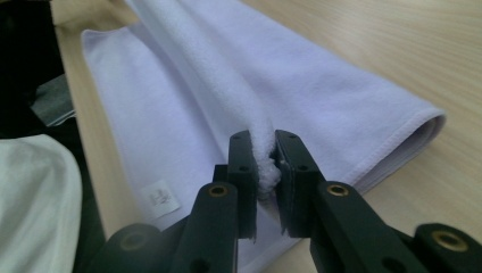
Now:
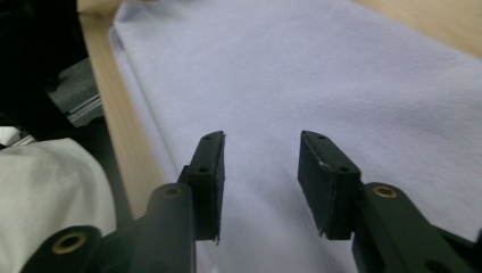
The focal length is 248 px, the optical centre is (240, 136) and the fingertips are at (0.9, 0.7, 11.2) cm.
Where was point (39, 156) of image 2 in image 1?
[16, 144]
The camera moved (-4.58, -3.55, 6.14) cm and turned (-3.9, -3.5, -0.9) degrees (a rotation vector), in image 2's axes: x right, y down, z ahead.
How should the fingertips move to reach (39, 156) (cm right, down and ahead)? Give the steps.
In image 1: (16, 144)
Lens distortion: small
Without the rotation = (16, 144) rotated by (3.9, 3.5, 0.9) degrees = (42, 124)
Disparity in y = 124 − 156 = -32 px
Pixels from centre = 124 − 136 = -12 px
Depth = (focal length × move down − pixels from centre × move ahead) ÷ disparity = (248 × (-3.55) − (-12) × 6.14) ÷ (-32) = (-880.4 − (-73.68)) ÷ (-32) = -806.72 ÷ (-32) = 25.2 cm
Right of the camera ≈ -20.7 cm
Down from the camera ≈ 2.1 cm
Offset = (right, down, depth) − fingertips = (-20.7, 2.1, 25.2) − (0.9, 0.7, 11.2) = (-21.6, 1.4, 14.0) cm
Between the fingers? no
